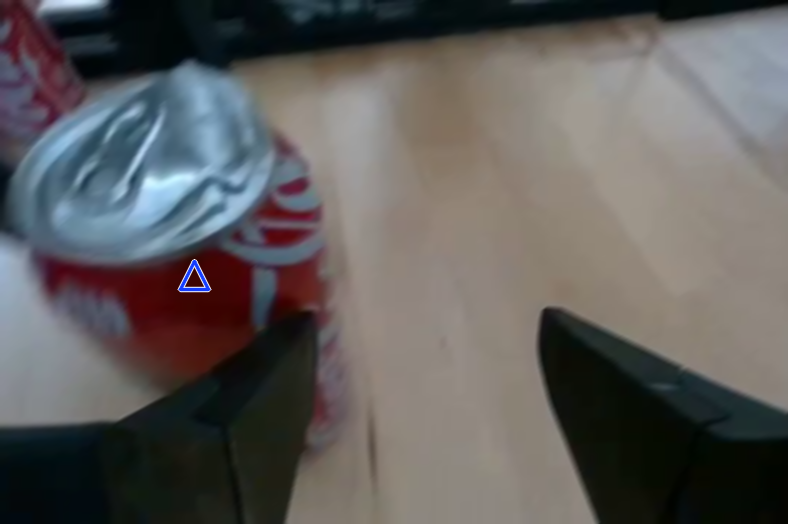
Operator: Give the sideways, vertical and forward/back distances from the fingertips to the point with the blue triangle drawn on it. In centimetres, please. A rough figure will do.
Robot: Left by 5 centimeters / up by 2 centimeters / back by 1 centimeter.
